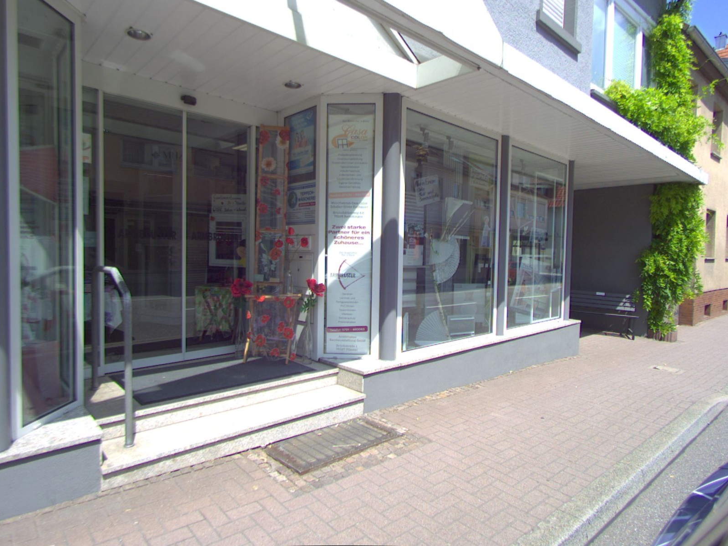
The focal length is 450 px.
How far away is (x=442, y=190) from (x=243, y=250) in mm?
2646

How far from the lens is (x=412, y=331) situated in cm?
583

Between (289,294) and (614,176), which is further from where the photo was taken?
(614,176)

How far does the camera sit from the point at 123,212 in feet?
23.2

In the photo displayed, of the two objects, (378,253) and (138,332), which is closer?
(378,253)

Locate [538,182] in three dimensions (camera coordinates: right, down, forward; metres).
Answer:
(2.63, -1.33, 6.98)

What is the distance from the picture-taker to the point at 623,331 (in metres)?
9.58

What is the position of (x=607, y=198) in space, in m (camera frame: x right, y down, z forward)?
(5.15, -1.52, 9.81)

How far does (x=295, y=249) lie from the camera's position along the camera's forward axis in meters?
4.43

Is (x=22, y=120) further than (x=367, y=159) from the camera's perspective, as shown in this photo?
No

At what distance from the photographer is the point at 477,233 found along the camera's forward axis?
20.5 ft

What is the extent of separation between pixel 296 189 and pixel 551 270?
4.39 metres

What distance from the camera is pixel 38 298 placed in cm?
314

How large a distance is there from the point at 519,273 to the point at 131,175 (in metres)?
6.12

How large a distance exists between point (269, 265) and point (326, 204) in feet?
2.84

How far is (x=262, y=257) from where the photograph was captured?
467 cm

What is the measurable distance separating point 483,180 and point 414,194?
1.69m

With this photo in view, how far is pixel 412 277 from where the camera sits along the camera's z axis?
18.5 ft

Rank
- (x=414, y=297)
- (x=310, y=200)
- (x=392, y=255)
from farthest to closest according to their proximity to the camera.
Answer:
(x=414, y=297) → (x=310, y=200) → (x=392, y=255)

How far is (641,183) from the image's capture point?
939cm

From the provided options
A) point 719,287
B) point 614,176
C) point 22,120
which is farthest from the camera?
point 719,287

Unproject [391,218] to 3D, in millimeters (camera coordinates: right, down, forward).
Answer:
(249, -487, 4208)

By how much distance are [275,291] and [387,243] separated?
123 cm
